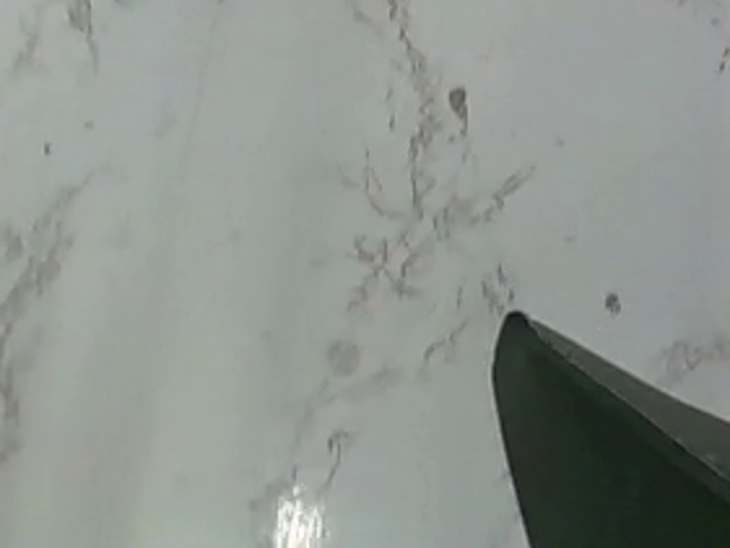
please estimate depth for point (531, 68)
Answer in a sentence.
In camera coordinates, point (531, 68) has a depth of 39 centimeters.
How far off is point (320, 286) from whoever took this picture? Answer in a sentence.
The distance from the camera to point (320, 286) is 39 centimeters.
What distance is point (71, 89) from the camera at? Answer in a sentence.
Measured from the camera, point (71, 89) is 45 centimeters away.
